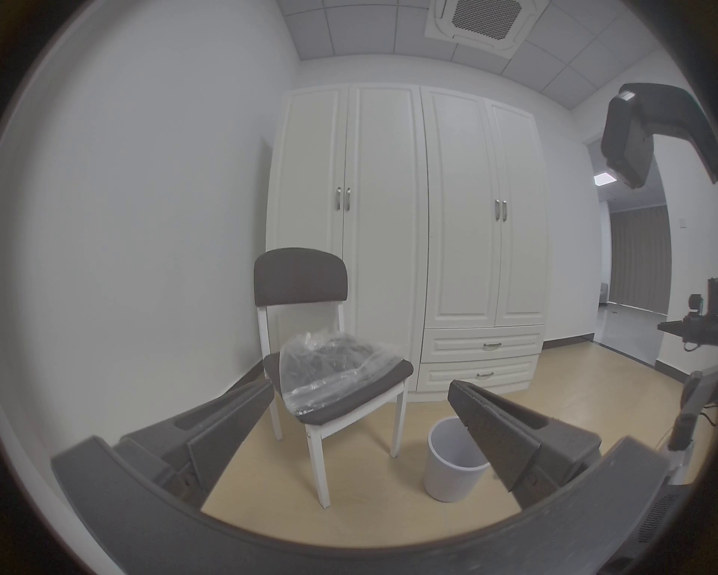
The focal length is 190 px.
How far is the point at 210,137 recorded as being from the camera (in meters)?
0.616

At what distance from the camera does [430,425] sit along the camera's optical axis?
786mm

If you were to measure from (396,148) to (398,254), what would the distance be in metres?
0.525

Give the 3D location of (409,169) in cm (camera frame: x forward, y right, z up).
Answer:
(81.8, 23.9, 56.6)

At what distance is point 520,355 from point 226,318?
64.71 inches

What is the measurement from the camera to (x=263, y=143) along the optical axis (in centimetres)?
106.9

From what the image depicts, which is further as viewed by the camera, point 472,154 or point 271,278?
point 472,154

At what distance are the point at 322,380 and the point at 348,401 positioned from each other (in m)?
0.077

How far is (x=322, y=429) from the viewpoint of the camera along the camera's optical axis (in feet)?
1.224

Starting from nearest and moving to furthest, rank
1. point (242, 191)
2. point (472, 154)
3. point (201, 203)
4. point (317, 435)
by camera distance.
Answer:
point (317, 435) → point (201, 203) → point (472, 154) → point (242, 191)

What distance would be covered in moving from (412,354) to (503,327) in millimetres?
518

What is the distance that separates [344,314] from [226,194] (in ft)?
2.868

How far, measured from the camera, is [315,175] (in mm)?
849

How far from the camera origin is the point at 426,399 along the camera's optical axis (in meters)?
0.962

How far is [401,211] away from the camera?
0.847 meters

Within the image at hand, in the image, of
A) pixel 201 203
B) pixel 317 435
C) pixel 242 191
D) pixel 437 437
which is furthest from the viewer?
pixel 242 191

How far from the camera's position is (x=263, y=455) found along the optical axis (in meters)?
0.576

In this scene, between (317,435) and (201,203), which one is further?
(201,203)

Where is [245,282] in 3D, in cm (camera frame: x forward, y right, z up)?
(106.4, -68.5, 3.5)

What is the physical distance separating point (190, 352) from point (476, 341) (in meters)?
1.344

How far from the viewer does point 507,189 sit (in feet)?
2.598

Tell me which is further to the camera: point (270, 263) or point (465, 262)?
point (465, 262)

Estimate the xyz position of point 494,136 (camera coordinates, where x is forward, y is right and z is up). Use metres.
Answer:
(0.753, 0.744, 0.838)
